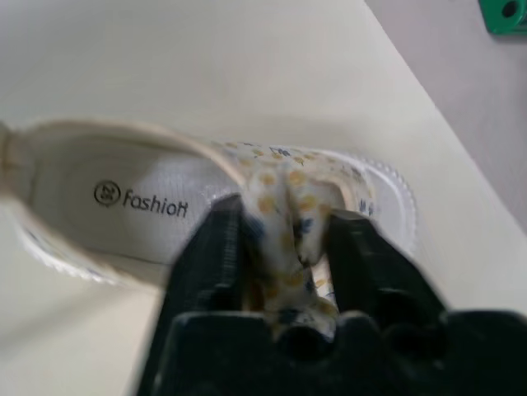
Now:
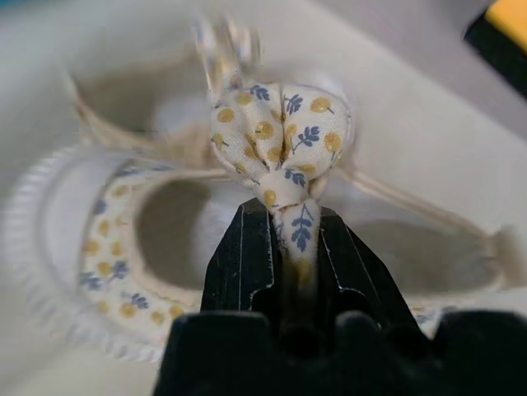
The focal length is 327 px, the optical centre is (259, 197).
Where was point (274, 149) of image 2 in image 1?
moved
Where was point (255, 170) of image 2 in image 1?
moved
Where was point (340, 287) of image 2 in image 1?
on the gripper
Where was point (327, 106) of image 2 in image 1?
moved
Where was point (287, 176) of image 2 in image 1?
moved
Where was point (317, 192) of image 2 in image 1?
moved
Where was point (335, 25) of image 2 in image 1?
[409, 99]
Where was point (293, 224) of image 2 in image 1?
moved
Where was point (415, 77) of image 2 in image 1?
[478, 192]
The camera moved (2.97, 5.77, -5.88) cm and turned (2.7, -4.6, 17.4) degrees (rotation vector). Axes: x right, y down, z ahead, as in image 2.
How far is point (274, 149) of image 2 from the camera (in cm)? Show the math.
Same point in image 1: it moved, so can't triangulate
Depth by eye ≈ 9.3 cm
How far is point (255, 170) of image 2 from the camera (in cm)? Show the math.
Same point in image 1: it moved, so can't triangulate
Depth by eye ≈ 9.1 cm
